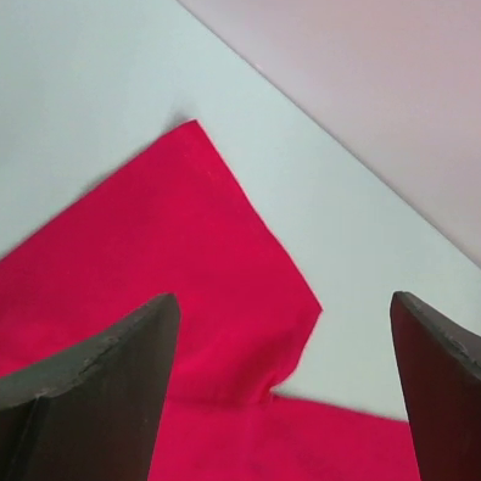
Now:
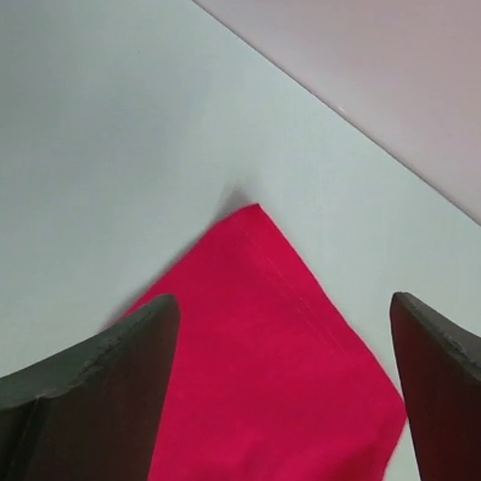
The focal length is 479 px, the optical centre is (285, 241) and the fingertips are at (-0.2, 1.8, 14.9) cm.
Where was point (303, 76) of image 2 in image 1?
[226, 33]
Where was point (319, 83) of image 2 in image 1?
[239, 40]
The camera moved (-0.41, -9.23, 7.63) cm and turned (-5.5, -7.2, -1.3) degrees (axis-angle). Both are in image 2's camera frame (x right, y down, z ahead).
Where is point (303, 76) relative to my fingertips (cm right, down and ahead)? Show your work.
In image 1: (226, 33)
Lens distortion: small
With the camera's turn undone = (226, 33) rotated by (5.5, 7.2, 1.3) degrees = (291, -23)
Shift in y = -23 - 76 = -99 px
Pixels from centre = -23 - 241 = -264 px
Depth = (focal length × move down - pixels from centre × move ahead) / shift = (479 × (-9.23) - (-264) × 7.63) / (-99) = (-4421.17 - (-2014.32)) / (-99) = -2406.85 / (-99) = 24.3 cm
Right of the camera = (x - centre x) × depth / focal length = (303 - 285) × 24.3 / 479 = 0.9 cm
Down from the camera = (y - centre y) × depth / focal length = (76 - 241) × 24.3 / 479 = -8.4 cm
Offset = (right, down, depth) - fingertips = (0.9, -8.4, 24.3) - (-0.2, 1.8, 14.9) = (1.1, -10.2, 9.4) cm
If I closed now, would that point be between the fingertips? no
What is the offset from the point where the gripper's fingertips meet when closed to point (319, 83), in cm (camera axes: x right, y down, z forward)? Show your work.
In image 1: (239, 40)
Lens distortion: small
With the camera's turn undone = (239, 40) rotated by (5.5, 7.2, 1.3) degrees = (304, -16)
Shift in y = -16 - 83 = -99 px
Pixels from centre = -16 - 241 = -257 px
Depth = (focal length × move down - pixels from centre × move ahead) / shift = (479 × (-9.23) - (-257) × 7.63) / (-99) = (-4421.17 - (-1960.91)) / (-99) = -2460.26 / (-99) = 24.9 cm
Right of the camera = (x - centre x) × depth / focal length = (319 - 285) × 24.9 / 479 = 1.8 cm
Down from the camera = (y - centre y) × depth / focal length = (83 - 241) × 24.9 / 479 = -8.2 cm
Offset = (right, down, depth) - fingertips = (1.8, -8.2, 24.9) - (-0.2, 1.8, 14.9) = (2.0, -10.0, 10.0) cm
If I closed now, would that point be between the fingertips? no
